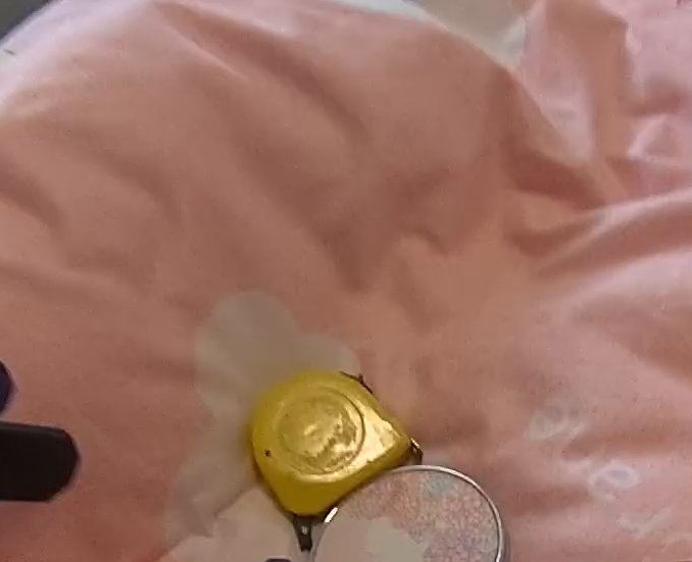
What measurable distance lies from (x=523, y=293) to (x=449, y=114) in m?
0.09

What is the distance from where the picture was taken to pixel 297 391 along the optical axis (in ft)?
0.97

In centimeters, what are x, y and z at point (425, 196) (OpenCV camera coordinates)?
(3.4, -3.7, 33.4)

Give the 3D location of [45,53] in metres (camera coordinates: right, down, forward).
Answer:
(-0.129, -0.098, 0.297)

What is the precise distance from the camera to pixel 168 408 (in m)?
0.27

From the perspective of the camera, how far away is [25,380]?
23.3 centimetres

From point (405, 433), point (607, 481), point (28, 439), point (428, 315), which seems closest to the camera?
point (28, 439)

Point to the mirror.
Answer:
(408, 561)

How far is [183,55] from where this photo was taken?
0.31 metres

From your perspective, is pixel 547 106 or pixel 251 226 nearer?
pixel 251 226

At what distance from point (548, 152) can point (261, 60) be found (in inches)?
5.27

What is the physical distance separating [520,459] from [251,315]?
0.383 ft

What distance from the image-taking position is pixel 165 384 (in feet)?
0.87

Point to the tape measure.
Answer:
(327,440)

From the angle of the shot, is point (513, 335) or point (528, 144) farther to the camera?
point (528, 144)

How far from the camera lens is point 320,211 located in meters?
0.32

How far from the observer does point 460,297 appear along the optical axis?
1.079 feet

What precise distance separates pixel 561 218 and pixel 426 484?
5.36 inches

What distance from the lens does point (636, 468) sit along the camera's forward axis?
0.787 feet
